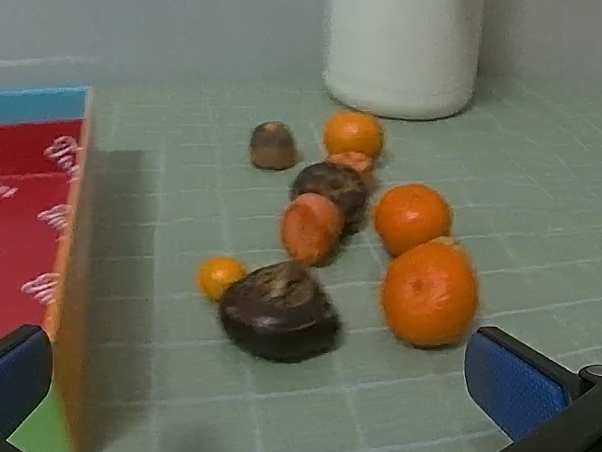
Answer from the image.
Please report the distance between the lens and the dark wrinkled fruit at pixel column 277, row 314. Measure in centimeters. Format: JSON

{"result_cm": 24.8}

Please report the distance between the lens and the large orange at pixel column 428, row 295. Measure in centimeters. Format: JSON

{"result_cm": 24.8}

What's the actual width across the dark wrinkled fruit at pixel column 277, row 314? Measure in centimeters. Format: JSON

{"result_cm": 4.1}

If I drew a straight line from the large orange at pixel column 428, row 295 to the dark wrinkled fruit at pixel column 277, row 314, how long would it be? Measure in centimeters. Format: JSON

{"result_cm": 6.2}

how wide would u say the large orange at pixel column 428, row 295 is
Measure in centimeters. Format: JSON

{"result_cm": 4.1}

